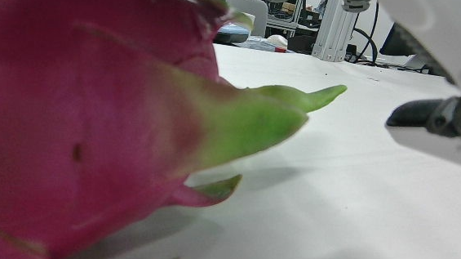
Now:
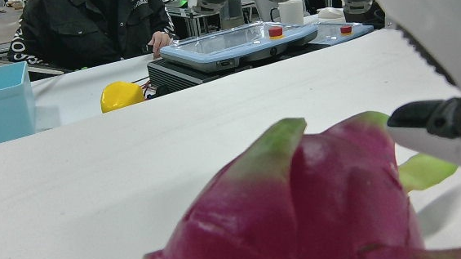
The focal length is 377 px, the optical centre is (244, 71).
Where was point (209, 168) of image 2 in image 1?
hidden
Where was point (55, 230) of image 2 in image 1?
out of view
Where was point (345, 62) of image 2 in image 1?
[252, 61]
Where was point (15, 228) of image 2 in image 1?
out of view
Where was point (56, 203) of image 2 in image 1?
out of view
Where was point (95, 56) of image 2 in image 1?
out of view
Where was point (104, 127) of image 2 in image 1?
out of view
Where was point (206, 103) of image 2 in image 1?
hidden
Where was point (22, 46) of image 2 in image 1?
out of view
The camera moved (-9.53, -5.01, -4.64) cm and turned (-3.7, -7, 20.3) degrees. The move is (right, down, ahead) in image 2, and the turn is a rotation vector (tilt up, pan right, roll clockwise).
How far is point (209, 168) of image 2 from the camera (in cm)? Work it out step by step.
Match in image 1: hidden, so can't triangulate
Depth ≈ 34.5 cm
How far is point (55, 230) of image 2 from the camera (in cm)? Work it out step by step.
Match in image 1: out of view, so can't triangulate
Depth ≈ 28.7 cm
